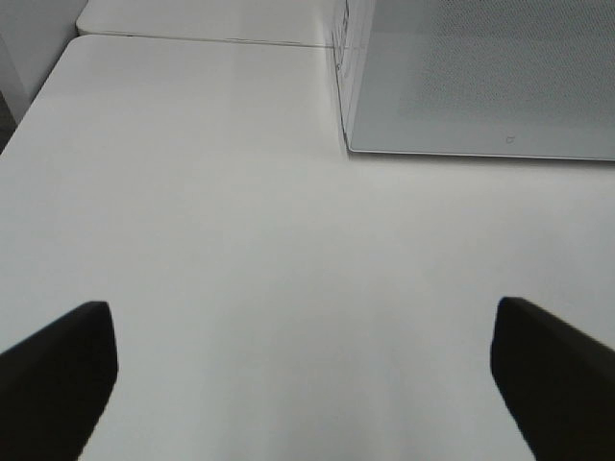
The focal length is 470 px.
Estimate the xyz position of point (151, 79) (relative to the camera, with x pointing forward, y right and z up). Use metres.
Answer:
(0.602, -0.195, 0.165)

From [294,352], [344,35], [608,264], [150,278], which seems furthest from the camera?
[344,35]

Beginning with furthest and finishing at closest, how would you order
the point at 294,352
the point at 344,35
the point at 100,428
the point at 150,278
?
the point at 344,35, the point at 150,278, the point at 294,352, the point at 100,428

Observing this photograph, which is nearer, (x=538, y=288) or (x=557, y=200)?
(x=538, y=288)

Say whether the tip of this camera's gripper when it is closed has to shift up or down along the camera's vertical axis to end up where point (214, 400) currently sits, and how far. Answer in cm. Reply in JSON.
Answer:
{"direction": "down", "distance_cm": 10.3}

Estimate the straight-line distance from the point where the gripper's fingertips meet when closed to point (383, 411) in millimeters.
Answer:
253

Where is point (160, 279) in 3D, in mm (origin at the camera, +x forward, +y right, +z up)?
(404, -123, -59)

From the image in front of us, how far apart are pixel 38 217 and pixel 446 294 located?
1.231 feet

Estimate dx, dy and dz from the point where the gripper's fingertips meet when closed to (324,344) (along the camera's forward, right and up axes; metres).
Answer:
(0.252, 0.015, -0.074)

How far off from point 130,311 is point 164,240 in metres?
0.075

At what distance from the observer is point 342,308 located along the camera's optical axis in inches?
15.59

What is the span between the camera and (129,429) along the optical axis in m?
0.321

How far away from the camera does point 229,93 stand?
1.944ft

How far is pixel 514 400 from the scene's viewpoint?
11.2 cm

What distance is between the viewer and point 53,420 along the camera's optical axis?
0.093 m

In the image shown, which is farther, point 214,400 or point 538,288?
point 538,288

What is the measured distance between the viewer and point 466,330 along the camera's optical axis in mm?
390

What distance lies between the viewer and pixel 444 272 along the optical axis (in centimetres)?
42.8

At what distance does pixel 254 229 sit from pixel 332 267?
8.4cm

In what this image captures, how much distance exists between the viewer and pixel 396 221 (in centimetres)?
46.6

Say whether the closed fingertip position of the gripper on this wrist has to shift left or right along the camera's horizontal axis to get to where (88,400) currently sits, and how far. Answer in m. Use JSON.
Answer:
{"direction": "left", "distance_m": 0.048}

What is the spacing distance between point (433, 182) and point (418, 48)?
14.3 cm

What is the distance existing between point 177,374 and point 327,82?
413 mm

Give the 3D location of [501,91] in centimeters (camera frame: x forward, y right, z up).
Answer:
(46.1, 18.9, 11.4)

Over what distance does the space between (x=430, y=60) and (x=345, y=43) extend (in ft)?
0.427

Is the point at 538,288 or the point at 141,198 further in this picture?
the point at 141,198

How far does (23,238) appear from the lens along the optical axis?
42.4 cm
